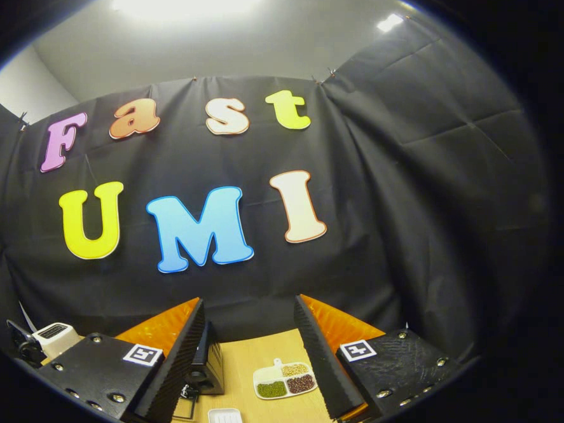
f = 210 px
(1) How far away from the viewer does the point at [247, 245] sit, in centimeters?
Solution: 67.8 centimeters from the camera.
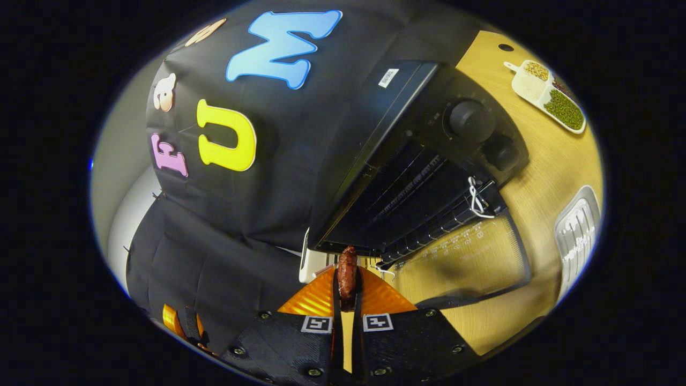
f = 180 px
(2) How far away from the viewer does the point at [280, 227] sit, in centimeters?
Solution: 81.4 centimeters from the camera.
